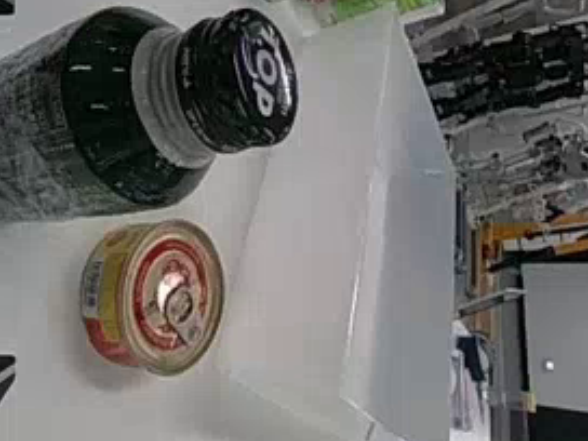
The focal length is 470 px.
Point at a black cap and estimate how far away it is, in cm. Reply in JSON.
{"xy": [234, 81], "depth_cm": 11.8}
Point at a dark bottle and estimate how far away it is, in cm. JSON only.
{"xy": [7, 137], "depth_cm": 14.6}
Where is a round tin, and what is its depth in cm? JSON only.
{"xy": [154, 299], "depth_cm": 22.8}
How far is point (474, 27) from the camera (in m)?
3.117
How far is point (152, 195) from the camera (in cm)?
14.4
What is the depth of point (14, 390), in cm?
19.2
